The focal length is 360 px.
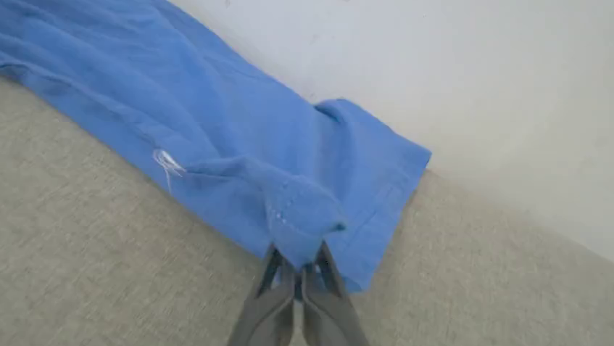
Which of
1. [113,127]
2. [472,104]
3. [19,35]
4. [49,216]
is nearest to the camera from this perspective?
[49,216]

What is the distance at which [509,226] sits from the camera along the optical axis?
25.6cm

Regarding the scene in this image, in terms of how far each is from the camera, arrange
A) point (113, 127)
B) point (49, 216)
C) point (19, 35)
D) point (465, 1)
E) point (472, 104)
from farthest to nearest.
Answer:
point (472, 104) > point (465, 1) > point (19, 35) > point (113, 127) > point (49, 216)

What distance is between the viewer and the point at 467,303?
189 mm

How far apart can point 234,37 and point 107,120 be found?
254mm

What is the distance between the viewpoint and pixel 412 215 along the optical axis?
23.0cm

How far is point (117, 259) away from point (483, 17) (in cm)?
32.5

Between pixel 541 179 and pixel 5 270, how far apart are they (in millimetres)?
432

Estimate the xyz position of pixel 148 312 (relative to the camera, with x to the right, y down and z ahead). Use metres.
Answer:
(-0.064, 0.056, 0.139)

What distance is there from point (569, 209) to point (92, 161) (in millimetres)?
435

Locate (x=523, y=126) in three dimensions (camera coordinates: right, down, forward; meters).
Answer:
(0.207, -0.044, 0.345)

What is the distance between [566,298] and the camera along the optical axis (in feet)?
0.710

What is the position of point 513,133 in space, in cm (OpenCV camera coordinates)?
(20.2, -3.8, 35.3)

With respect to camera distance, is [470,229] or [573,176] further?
[573,176]

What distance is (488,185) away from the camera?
0.396 meters

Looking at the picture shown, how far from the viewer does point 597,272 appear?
24.7 cm

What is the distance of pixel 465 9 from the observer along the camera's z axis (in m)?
0.308

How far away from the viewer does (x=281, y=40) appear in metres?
0.392

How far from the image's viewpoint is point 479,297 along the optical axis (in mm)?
195

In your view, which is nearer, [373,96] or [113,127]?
[113,127]

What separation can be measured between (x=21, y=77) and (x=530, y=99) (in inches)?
15.46

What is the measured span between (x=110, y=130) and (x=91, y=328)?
4.23 inches

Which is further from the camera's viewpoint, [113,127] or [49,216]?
[113,127]
